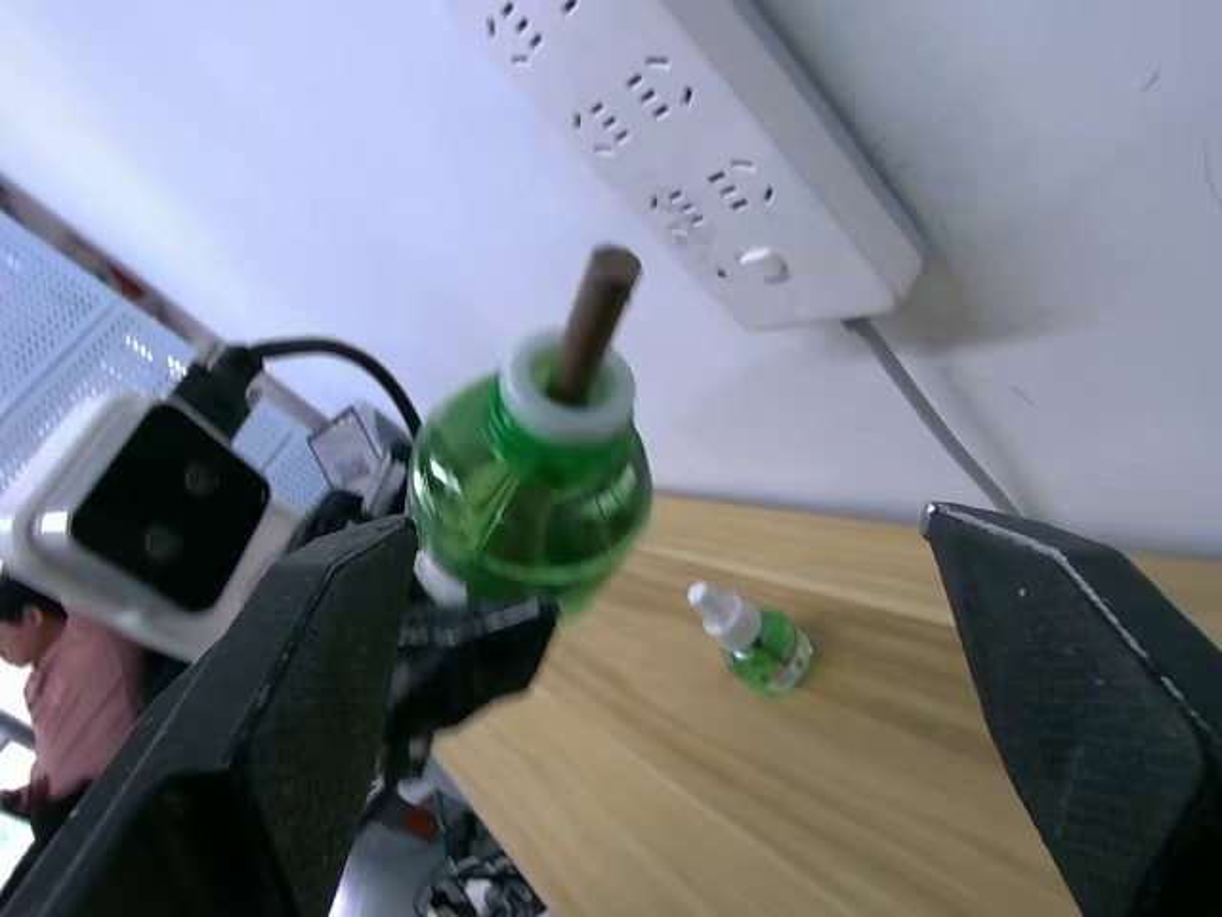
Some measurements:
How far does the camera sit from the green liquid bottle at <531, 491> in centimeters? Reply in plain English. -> The green liquid bottle at <531, 491> is at a depth of 12.3 cm.
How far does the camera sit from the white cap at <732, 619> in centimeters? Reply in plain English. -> The white cap at <732, 619> is at a depth of 40.5 cm.
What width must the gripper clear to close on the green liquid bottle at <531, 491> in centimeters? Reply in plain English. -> To fit around the green liquid bottle at <531, 491>, the fingers should spread 4.2 cm.
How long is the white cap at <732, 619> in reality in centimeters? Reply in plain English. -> Based on the photo, the length of the white cap at <732, 619> is estimated at 4.5 cm.
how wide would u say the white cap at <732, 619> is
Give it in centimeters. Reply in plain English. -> The white cap at <732, 619> measures 2.6 cm across.
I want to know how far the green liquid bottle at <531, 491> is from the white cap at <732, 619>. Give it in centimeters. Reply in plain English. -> The green liquid bottle at <531, 491> and the white cap at <732, 619> sit about 30.5 cm from each other.
